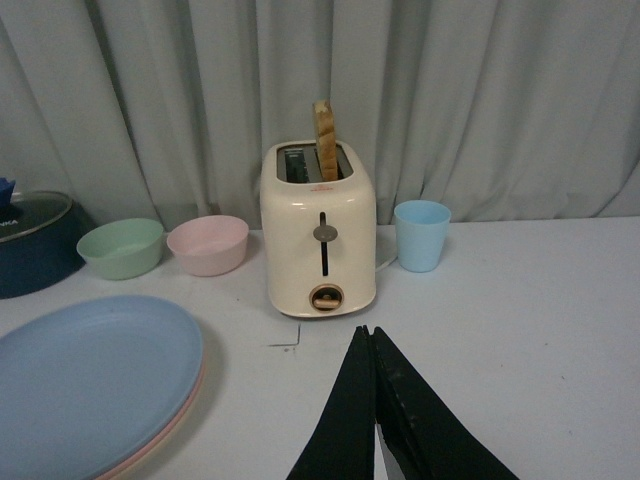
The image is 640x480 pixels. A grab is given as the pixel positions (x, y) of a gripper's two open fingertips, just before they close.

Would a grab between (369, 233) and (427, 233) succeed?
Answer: No

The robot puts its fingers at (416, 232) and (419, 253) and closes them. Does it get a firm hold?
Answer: Yes

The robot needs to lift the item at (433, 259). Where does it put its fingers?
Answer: [[390, 237], [451, 242]]

